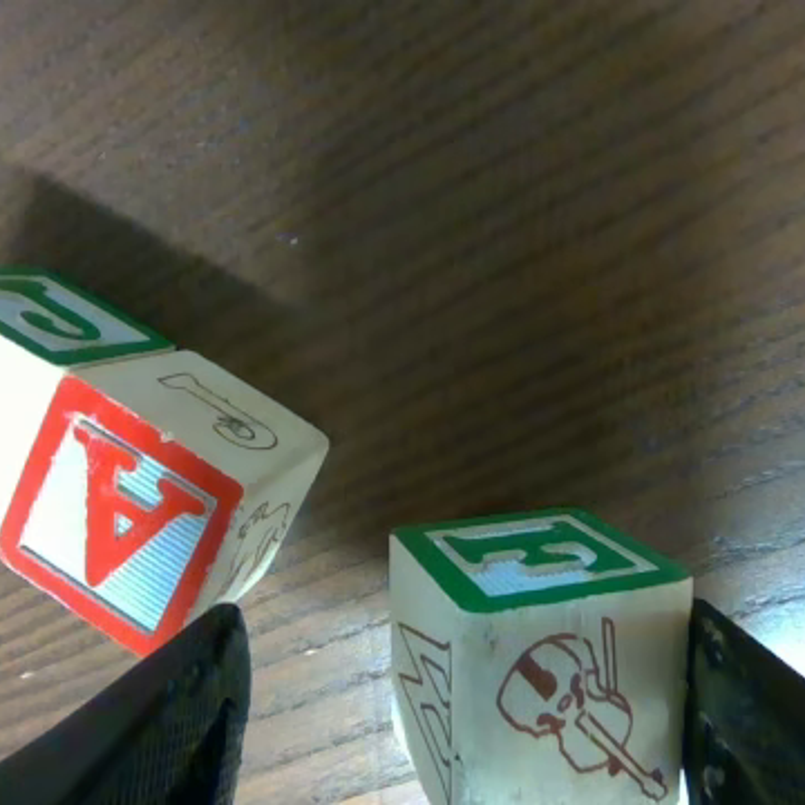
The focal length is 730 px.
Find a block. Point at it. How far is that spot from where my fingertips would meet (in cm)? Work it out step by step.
Where the fingertips would meet: pixel (445, 665), depth ~ 9.5 cm
Block: pixel (540, 607), depth ~ 8.2 cm
Forward = object depth - fingertip depth = 8.2 - 9.5 = -1.3 cm
Right of the fingertips ~ 1.1 cm
Down from the fingertips ~ -1.1 cm
Total distance = sqrt(forward**2 + right**2 + down**2) = sqrt((-1.3)**2 + 1.1**2 + (-1.1)**2) = 2.0 cm
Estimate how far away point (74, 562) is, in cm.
9.6
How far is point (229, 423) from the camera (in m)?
0.103
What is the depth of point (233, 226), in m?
0.117
